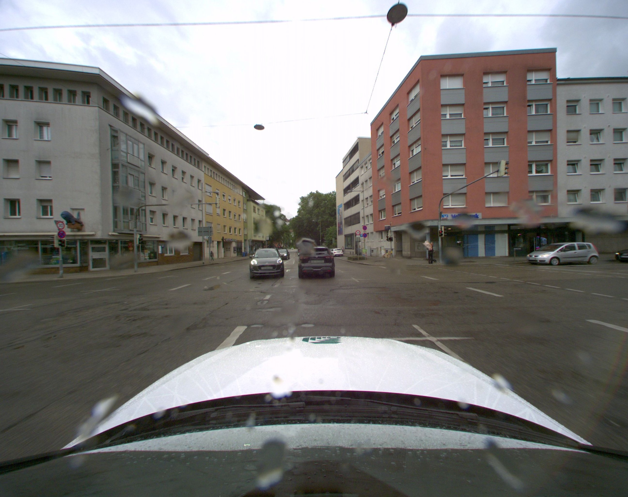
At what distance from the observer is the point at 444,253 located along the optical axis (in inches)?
986

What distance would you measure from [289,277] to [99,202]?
18.3 m

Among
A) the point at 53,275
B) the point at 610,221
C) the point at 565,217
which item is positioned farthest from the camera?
the point at 610,221

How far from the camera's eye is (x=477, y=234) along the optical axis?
22429 mm

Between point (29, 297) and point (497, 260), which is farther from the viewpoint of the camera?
point (497, 260)

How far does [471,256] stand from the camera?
22210 millimetres

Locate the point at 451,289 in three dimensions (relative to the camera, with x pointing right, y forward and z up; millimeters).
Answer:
(4395, 7783, -1391)

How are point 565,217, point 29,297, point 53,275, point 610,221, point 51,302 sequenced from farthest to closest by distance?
point 610,221
point 565,217
point 53,275
point 29,297
point 51,302

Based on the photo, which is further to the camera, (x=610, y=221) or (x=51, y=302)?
(x=610, y=221)

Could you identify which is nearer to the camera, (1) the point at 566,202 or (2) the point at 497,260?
(2) the point at 497,260

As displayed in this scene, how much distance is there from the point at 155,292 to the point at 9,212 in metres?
20.3

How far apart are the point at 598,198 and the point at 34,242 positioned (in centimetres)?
5116

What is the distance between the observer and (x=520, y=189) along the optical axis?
2173cm

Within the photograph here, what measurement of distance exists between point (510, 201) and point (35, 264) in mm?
40544

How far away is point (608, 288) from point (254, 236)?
55286 millimetres

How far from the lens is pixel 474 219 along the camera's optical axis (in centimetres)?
2076

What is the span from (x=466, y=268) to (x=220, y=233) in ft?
122

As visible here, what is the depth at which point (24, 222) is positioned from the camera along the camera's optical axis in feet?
58.6

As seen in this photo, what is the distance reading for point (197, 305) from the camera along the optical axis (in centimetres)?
638

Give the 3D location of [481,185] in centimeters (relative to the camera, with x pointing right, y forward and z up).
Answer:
(1511, 2184, 565)

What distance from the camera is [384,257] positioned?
29244mm

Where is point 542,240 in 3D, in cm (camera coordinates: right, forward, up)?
(2472, 2592, 71)

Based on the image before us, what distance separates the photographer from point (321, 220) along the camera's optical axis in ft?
251
